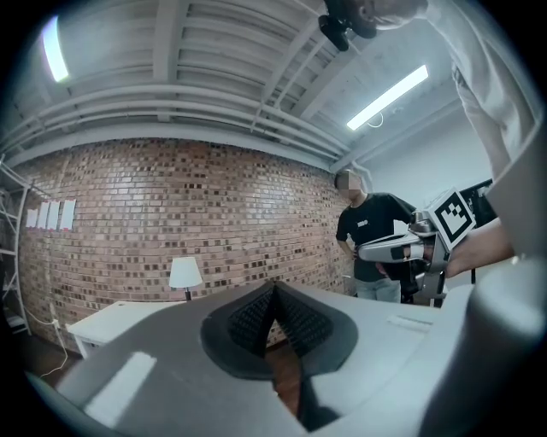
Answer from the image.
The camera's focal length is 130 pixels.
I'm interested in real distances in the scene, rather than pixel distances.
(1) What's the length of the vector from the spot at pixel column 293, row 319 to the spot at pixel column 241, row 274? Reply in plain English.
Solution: The actual distance between the spot at pixel column 293, row 319 and the spot at pixel column 241, row 274 is close to 117 centimeters.
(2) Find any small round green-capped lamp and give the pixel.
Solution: I'd need a view that shows the small round green-capped lamp, and this one doesn't.
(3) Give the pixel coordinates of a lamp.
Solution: column 185, row 274
